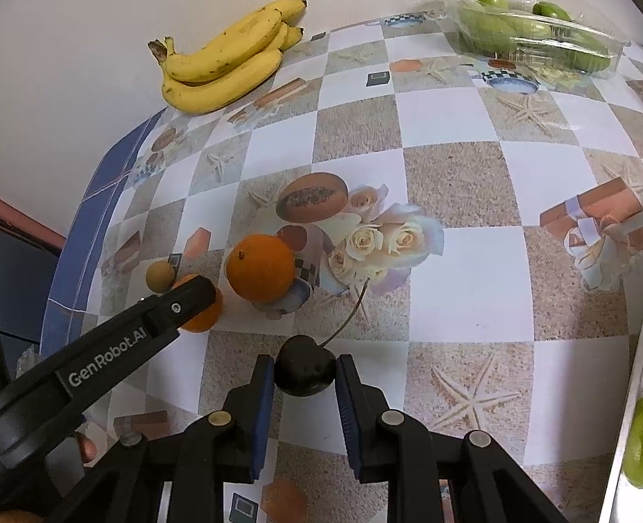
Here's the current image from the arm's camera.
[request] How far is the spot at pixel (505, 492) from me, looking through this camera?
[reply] Approx. 4.5 centimeters.
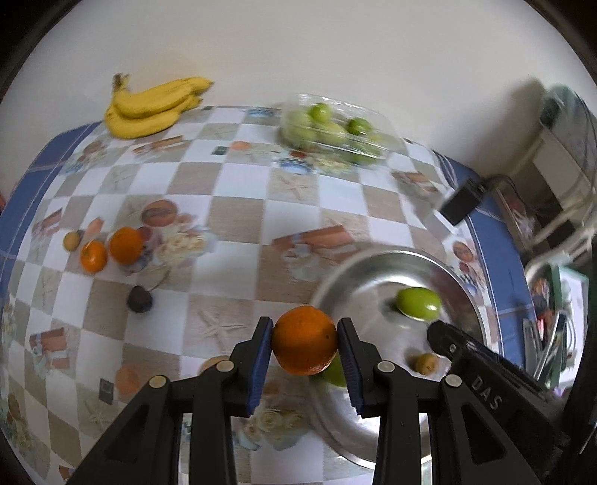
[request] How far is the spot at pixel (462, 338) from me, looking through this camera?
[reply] Approx. 12.2 centimeters.
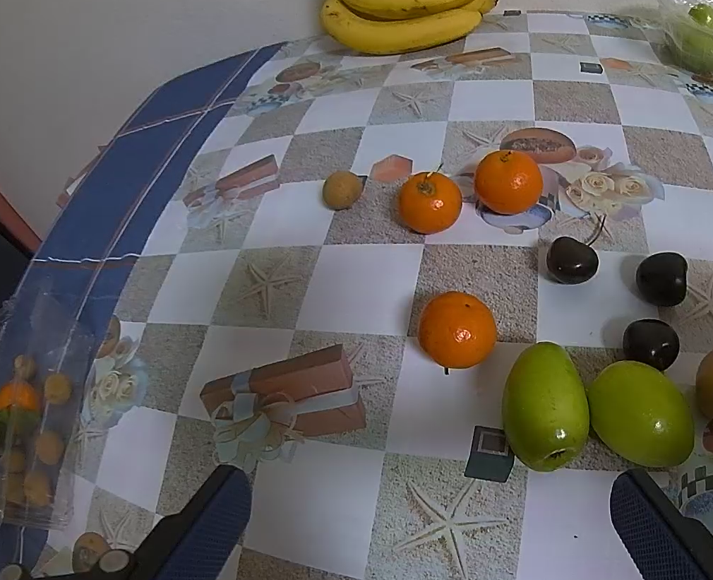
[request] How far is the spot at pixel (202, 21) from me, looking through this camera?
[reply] Approx. 53.2 centimeters.
